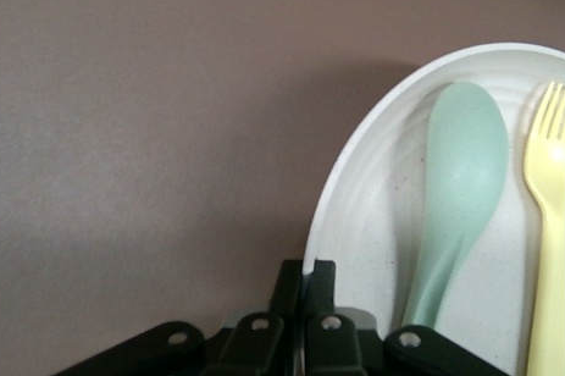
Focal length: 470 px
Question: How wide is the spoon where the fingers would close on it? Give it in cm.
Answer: roughly 2.9 centimetres

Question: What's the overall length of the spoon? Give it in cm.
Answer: roughly 8.1 centimetres

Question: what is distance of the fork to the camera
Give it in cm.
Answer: roughly 21.0 centimetres

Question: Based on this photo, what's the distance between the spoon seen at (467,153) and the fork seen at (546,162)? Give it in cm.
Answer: roughly 4.6 centimetres

